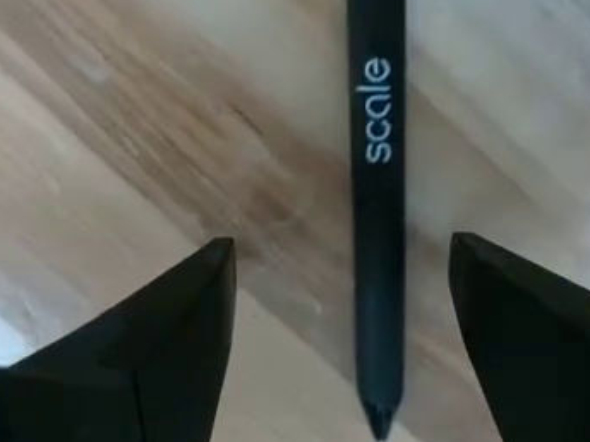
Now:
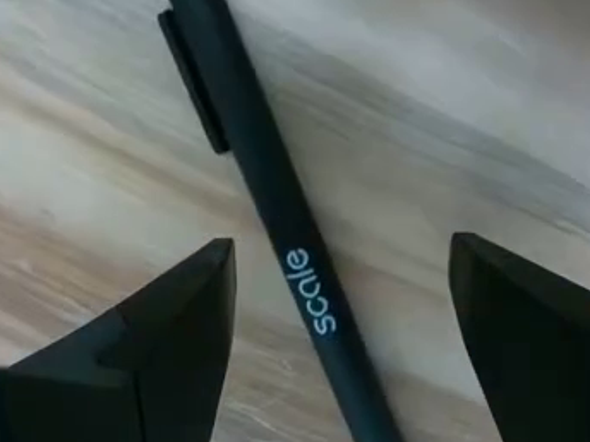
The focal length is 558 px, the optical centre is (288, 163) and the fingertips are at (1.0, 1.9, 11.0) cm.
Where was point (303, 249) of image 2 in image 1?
[386, 61]
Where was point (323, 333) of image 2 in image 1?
[373, 161]
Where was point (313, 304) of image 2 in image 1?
[374, 126]
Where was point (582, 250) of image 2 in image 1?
out of view
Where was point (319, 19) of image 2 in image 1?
out of view
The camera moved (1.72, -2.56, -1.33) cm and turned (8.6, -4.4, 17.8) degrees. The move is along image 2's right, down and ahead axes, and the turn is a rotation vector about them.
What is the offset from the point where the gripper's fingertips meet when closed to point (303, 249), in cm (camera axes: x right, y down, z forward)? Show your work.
In image 1: (386, 61)
Lens distortion: small
Corrected for the turn = (386, 61) rotated by (-8.6, 4.4, -17.8) degrees = (405, 112)
Shift in y = 112 - 249 = -137 px
Pixels from centre = 112 - 163 = -51 px
Depth = (focal length · move down - pixels from centre · move ahead) / shift = (558 · (-2.56) - (-51) · (-1.33)) / (-137) = (-1428.48 - 67.83) / (-137) = -1496.31 / (-137) = 10.9 cm
Right of the camera = (x - centre x) · depth / focal length = (303 - 288) · 10.9 / 558 = 0.3 cm
Down from the camera = (y - centre y) · depth / focal length = (249 - 163) · 10.9 / 558 = 1.7 cm
From the fingertips = (right, down, depth) - fingertips = (0.3, 1.7, 10.9) - (1.0, 1.9, 11.0) = (-0.7, -0.2, -0.1) cm
Between the fingers? yes
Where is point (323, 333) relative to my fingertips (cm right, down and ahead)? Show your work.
In image 1: (373, 161)
Lens distortion: small
Corrected for the turn = (373, 161) rotated by (-8.6, 4.4, -17.8) degrees = (426, 211)
Shift in y = 211 - 333 = -122 px
Pixels from centre = 211 - 163 = 48 px
Depth = (focal length · move down - pixels from centre · move ahead) / shift = (558 · (-2.56) - 48 · (-1.33)) / (-122) = (-1428.48 - (-63.84)) / (-122) = -1364.64 / (-122) = 11.2 cm
Right of the camera = (x - centre x) · depth / focal length = (323 - 288) · 11.2 / 558 = 0.7 cm
Down from the camera = (y - centre y) · depth / focal length = (333 - 163) · 11.2 / 558 = 3.4 cm
From the fingertips = (right, down, depth) - fingertips = (0.7, 3.4, 11.2) - (1.0, 1.9, 11.0) = (-0.3, 1.5, 0.2) cm
Between the fingers? maybe
